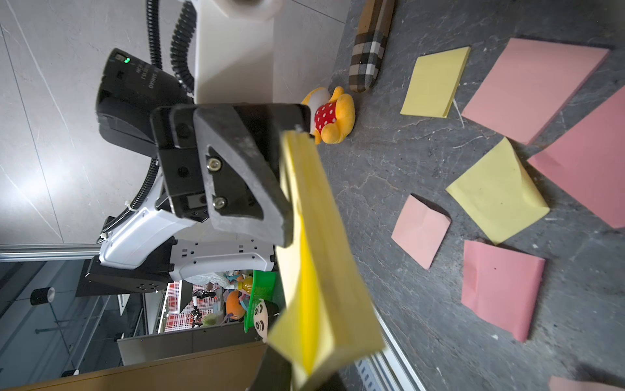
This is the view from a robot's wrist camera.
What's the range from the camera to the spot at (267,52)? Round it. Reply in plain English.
Roughly 12 cm from the viewpoint.
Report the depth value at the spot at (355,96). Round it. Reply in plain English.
48 cm from the camera.
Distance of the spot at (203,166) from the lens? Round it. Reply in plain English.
Somewhere near 12 cm.
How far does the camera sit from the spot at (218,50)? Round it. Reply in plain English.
I'd estimate 11 cm.
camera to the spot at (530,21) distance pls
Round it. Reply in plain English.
Roughly 22 cm from the viewpoint.
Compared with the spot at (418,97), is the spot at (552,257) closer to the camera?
Yep
